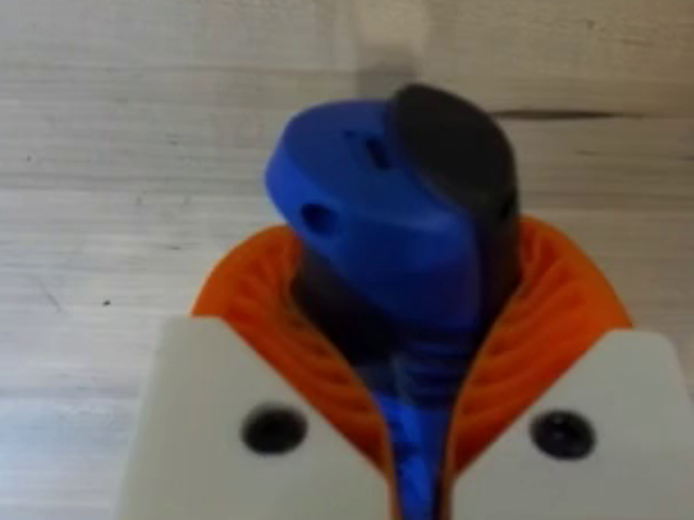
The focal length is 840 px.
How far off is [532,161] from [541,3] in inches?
2.27

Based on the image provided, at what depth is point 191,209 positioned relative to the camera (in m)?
0.318

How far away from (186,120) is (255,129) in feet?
0.081

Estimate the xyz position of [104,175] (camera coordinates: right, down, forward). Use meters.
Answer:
(-0.089, -0.031, 0.313)

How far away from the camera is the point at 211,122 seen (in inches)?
11.94

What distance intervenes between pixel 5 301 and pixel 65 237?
38mm

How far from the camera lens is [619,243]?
322 millimetres

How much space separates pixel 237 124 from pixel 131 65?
0.136ft

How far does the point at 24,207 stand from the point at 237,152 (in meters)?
0.083

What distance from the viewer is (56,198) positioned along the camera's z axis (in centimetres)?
31.6

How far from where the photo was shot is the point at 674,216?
1.037 ft

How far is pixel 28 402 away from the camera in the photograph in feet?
1.168

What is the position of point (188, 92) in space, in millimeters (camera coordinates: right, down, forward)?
(-56, -60, 299)

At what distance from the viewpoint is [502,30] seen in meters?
0.287

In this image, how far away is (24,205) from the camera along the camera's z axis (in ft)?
1.043

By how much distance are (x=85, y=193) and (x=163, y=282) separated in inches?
1.77

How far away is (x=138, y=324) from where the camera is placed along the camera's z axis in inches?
13.38

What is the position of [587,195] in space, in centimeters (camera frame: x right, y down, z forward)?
(9.2, -2.4, 31.4)
